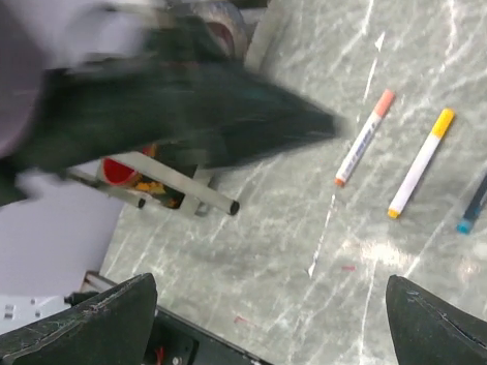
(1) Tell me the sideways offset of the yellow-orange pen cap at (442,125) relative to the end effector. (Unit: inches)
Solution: About 6.5 in right, I think.
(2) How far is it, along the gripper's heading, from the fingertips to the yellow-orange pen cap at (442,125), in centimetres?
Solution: About 27.2 cm.
